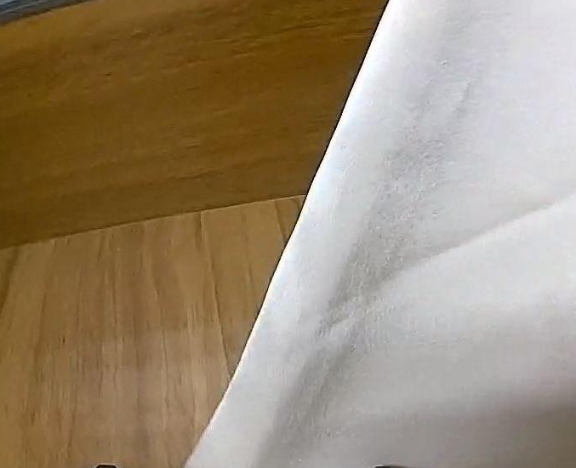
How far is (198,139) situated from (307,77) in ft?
0.180

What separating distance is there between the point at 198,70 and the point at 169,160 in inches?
1.88

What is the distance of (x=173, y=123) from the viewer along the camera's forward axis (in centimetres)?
27.1

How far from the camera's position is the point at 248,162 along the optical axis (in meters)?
0.290

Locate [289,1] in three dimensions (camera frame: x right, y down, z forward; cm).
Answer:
(0.1, -9.4, 24.4)

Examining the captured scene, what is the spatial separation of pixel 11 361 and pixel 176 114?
0.447ft

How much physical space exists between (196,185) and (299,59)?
78 mm

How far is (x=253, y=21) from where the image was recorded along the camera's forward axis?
0.807 ft

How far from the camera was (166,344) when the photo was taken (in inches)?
10.70

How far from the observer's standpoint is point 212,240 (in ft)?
1.003

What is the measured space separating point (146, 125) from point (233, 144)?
0.040 m

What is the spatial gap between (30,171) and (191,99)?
0.083 m

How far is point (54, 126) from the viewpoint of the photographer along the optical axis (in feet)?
0.859

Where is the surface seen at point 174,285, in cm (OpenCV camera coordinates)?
(-5.3, 2.4, 29.3)

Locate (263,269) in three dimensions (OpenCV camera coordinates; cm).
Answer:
(-1.1, 1.6, 29.2)

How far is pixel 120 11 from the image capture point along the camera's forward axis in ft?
0.764

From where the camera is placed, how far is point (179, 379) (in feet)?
0.844

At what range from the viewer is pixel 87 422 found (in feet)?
0.807
